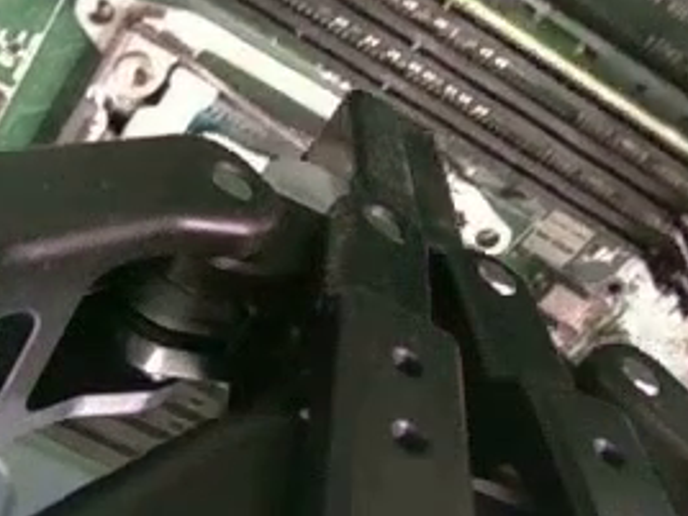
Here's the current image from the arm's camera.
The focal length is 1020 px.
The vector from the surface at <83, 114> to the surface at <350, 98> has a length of 0.076 m.
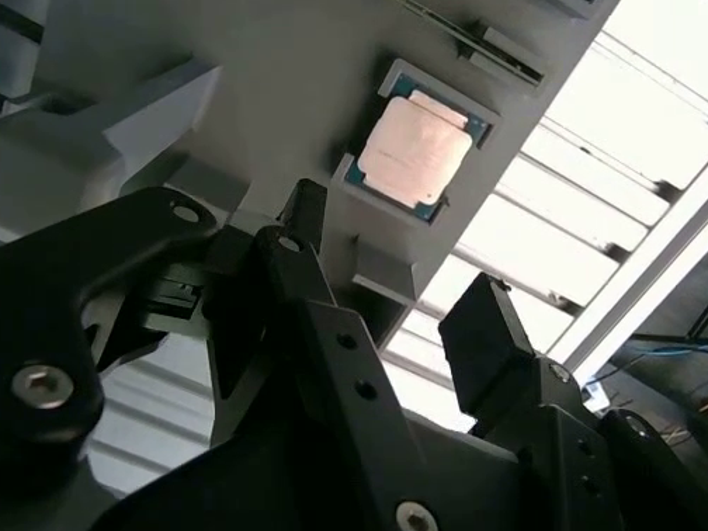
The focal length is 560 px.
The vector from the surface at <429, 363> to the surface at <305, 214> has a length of 0.226 m.
